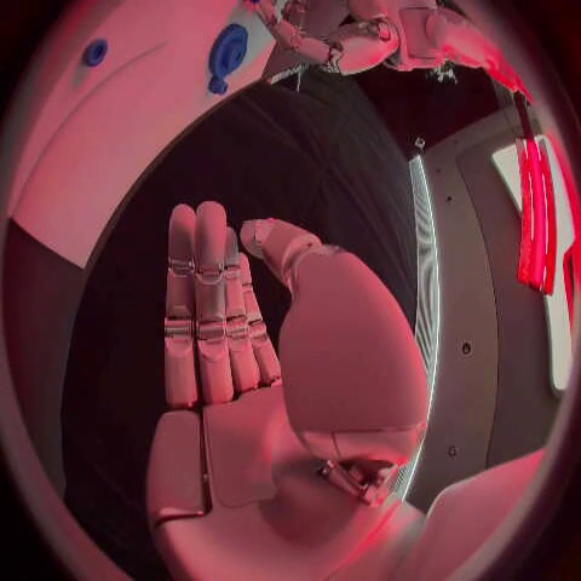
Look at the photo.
The range from the camera to the surface at (285, 120) is 684 millimeters.
Looking at the surface at (312, 166) and the surface at (396, 224), what sits nearer the lens is the surface at (312, 166).
From the surface at (401, 245) to the surface at (377, 248) it is 481 millimeters.
The camera sees the surface at (339, 126) at a depth of 916 millimeters.
In camera coordinates, the surface at (406, 153) has a depth of 1635 millimeters.
The distance from the camera to the surface at (401, 245) comes out to 1243 millimeters.
The camera is separated from the surface at (377, 248) by 1017 millimeters.
